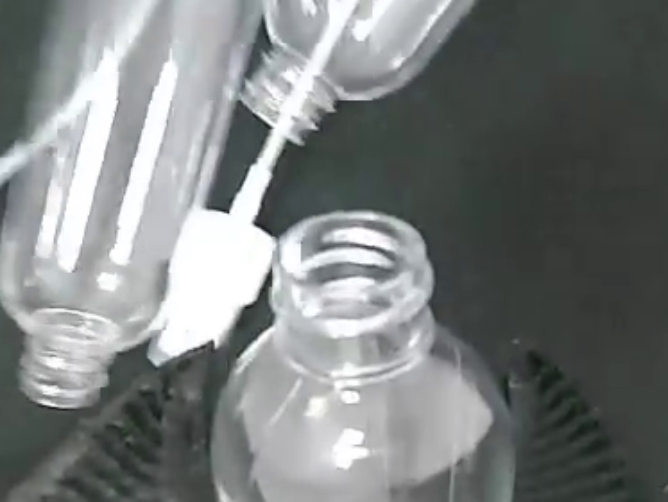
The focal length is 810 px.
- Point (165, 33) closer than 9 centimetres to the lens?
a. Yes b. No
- b. No
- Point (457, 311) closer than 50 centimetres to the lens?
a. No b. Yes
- b. Yes
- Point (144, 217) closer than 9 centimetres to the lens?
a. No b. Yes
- a. No
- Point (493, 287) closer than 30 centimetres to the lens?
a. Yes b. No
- a. Yes
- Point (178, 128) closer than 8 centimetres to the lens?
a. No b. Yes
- a. No
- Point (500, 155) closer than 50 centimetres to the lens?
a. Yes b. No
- a. Yes
